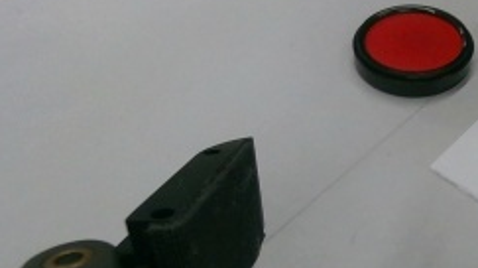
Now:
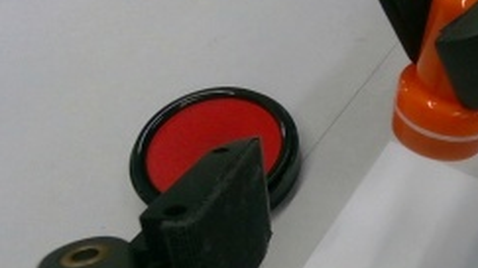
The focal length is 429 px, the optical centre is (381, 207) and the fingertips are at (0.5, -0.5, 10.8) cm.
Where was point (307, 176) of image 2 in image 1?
[474, 75]
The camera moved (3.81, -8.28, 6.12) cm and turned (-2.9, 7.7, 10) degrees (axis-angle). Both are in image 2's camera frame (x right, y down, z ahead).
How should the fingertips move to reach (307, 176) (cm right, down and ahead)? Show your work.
In image 1: (474, 75)
Lens distortion: small
Corrected for the turn = (474, 75) rotated by (2.9, -7.7, -10) degrees = (390, 44)
Disparity in y = 44 - 176 = -132 px
Pixels from centre = 44 - 207 = -163 px
Depth = (focal length * move down - pixels from centre * move ahead) / disparity = (429 * (-8.28) - (-163) * 6.12) / (-132) = (-3552.12 - (-997.56)) / (-132) = -2554.56 / (-132) = 19.4 cm
Right of the camera = (x - centre x) * depth / focal length = (307 - 381) * 19.4 / 429 = -3.3 cm
Down from the camera = (y - centre y) * depth / focal length = (176 - 207) * 19.4 / 429 = -1.4 cm
From the fingertips = (right, down, depth) - fingertips = (-3.3, -1.4, 19.4) - (0.5, -0.5, 10.8) = (-3.8, -0.9, 8.6) cm
Would the fingertips close on that exact spot? no
